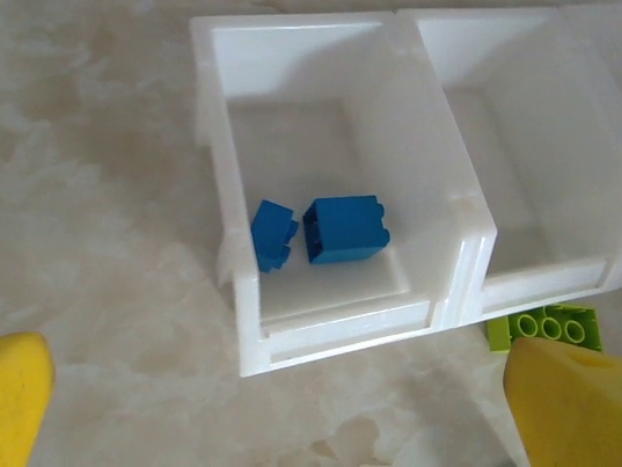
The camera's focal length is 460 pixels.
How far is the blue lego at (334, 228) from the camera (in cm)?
28.1
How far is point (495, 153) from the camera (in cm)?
34.0
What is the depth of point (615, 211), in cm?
26.8
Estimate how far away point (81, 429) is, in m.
0.227
